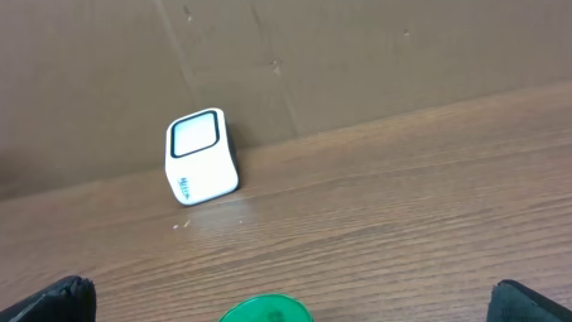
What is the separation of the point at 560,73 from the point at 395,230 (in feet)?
1.174

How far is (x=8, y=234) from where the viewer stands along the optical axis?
68.6 centimetres

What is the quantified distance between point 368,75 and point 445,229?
0.290 metres

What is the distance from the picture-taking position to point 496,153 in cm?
44.8

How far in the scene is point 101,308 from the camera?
430 mm

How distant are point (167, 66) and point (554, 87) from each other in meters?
0.560

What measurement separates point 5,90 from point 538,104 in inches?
33.65

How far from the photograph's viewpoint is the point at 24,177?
834mm

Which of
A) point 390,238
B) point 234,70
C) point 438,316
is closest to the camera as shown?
point 438,316

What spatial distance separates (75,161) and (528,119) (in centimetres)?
75.9

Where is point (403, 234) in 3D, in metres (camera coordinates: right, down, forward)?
(0.110, 0.068, 0.384)

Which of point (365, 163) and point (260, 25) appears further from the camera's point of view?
point (260, 25)

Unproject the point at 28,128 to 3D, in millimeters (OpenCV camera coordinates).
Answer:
(-480, -62, 767)

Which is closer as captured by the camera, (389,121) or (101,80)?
(389,121)

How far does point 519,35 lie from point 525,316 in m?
0.554

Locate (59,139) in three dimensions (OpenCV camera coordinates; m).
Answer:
(-0.420, -0.040, 0.766)

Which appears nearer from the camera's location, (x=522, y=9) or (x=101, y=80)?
(x=522, y=9)

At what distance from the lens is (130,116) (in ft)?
2.323

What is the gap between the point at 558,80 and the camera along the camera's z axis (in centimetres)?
54.6

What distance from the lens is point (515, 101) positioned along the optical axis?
53.8 cm

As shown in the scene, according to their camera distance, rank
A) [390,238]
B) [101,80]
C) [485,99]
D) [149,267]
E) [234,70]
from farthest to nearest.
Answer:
[101,80] > [234,70] > [485,99] > [149,267] > [390,238]

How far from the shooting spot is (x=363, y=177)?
49.4 centimetres

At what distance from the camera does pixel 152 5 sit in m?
0.600
